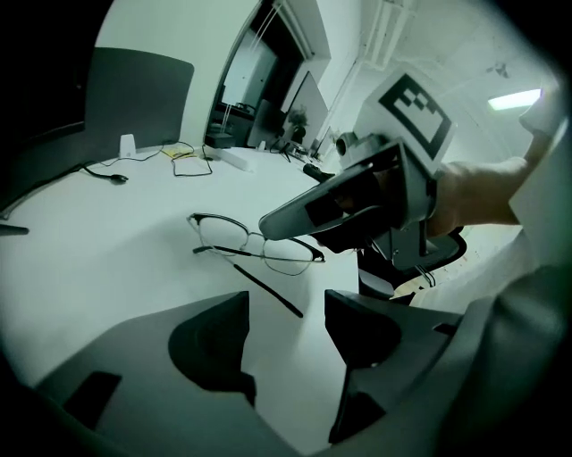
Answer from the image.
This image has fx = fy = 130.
Q1. Is point (259, 246) at a shallower depth than point (378, 130)? Yes or no?
A1. No

Q2. State how much farther from the camera point (298, 244) is than point (347, 158). (Unit: inches)
A2. 4.1

Q3. From the camera, how far is point (168, 258) in inches?
A3. 4.8

Q4. With point (205, 228) as zero, what's the depth of point (266, 157) in inches?
A4. 18.8

Q5. how far point (347, 158) from point (378, 130)
(Unit: inches)
A5. 1.8

